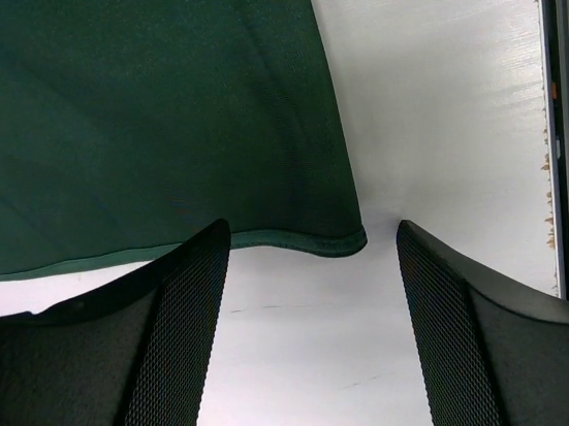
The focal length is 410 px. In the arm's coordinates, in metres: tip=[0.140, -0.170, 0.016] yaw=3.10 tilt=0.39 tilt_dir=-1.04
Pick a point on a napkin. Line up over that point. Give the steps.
Napkin: at (146, 86)
Spot straight below the gripper: (315, 223)
Gap right in the picture: about -0.060 m
Gap up in the picture: about 0.049 m
Picture right, in the arm's axes = (cos(yaw), sin(yaw)) = (cos(3.10), sin(3.10)) = (-0.999, 0.042)
Picture up, in the arm's axes = (-sin(yaw), cos(yaw)) = (-0.042, -0.999)
Move = gap right * picture right + gap up * picture up = -0.060 * (-0.999, 0.042) + 0.049 * (-0.042, -0.999) = (0.058, -0.051) m
New position = tip + move = (0.140, -0.170) + (0.058, -0.051) = (0.198, -0.221) m
Distance to move = sqrt(0.058^2 + (-0.051)^2) = 0.077 m
Lined up before the move (within 0.02 m)? 0.077 >= 0.02, so no
